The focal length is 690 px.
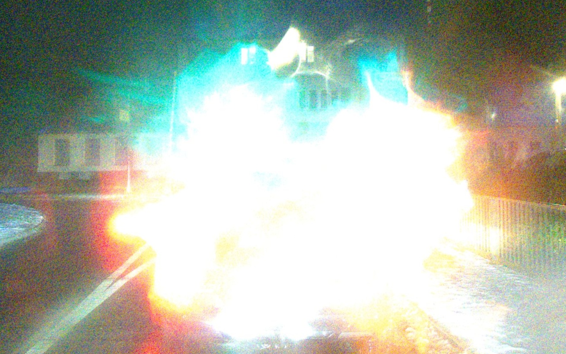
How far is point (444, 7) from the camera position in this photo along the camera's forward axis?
41.7 ft

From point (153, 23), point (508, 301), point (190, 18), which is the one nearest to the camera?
point (508, 301)

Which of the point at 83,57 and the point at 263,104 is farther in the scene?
the point at 83,57

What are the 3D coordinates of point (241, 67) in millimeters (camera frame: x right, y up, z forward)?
(-2976, 7481, 49737)

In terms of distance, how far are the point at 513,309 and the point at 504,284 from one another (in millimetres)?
1284

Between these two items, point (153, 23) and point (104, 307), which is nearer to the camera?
point (104, 307)

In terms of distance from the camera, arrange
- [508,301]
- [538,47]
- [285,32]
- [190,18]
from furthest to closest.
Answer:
[190,18]
[285,32]
[538,47]
[508,301]

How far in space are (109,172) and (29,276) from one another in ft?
130

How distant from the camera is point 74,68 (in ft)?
225

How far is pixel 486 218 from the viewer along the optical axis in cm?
1092

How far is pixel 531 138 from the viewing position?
54132 millimetres

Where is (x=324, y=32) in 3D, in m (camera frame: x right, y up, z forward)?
(2.91, 9.68, 48.70)

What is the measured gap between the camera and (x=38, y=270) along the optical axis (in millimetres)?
10513

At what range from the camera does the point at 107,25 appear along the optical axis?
7313cm

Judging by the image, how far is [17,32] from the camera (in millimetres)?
66258

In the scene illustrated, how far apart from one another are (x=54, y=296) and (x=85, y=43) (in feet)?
202

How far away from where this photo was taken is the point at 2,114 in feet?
209

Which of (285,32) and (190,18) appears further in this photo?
(190,18)

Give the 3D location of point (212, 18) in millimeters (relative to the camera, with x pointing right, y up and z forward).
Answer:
(-5437, 11599, 53070)

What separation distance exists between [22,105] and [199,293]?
215 ft

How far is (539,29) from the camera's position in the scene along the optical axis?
15.3 m

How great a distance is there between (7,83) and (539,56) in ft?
202

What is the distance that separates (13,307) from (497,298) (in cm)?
523
